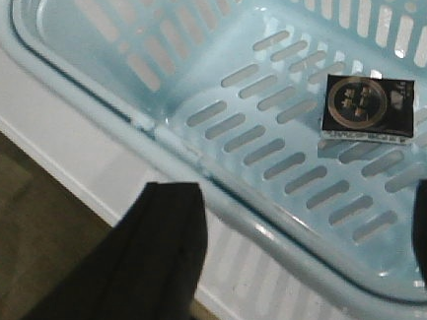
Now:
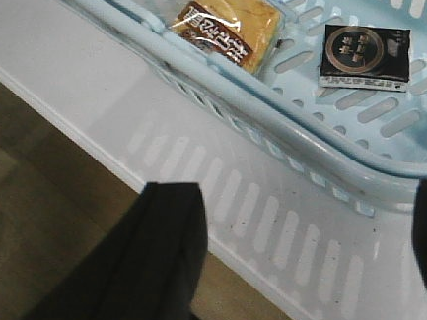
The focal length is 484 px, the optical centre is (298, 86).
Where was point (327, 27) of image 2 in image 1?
[330, 77]
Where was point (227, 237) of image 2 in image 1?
[228, 298]
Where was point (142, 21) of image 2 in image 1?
[131, 120]
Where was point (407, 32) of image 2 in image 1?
[412, 83]
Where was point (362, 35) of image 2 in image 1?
[365, 87]
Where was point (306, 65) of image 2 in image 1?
[308, 115]
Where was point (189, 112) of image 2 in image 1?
hidden
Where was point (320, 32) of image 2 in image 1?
[322, 80]
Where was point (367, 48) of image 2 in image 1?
[370, 101]
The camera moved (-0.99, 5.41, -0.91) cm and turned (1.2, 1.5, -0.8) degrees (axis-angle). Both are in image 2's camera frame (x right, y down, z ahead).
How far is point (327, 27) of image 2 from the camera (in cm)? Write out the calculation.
Match in image 1: (330, 77)
Lens distortion: small
Without the rotation = (330, 77) rotated by (-1.2, -1.5, 0.8) degrees = (317, 88)
Shift in y = 88 − 27 = 61 px
Pixels from centre = 88 − 86 = 2 px
Depth = (focal length × move down − pixels from centre × move ahead) / shift = (484 × 5.41 − 2 × (-0.91)) / 61 = (2618.44 − (-1.82)) / 61 = 2620.26 / 61 = 43.0 cm
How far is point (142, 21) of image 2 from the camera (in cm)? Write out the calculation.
Match in image 1: (131, 120)
Lens distortion: small
Without the rotation = (131, 120) rotated by (-1.2, -1.5, 0.8) degrees = (116, 128)
Shift in y = 128 − 21 = 107 px
Pixels from centre = 128 − 86 = 42 px
Depth = (focal length × move down − pixels from centre × move ahead) / shift = (484 × 5.41 − 42 × (-0.91)) / 107 = (2618.44 − (-38.22)) / 107 = 2656.66 / 107 = 24.8 cm
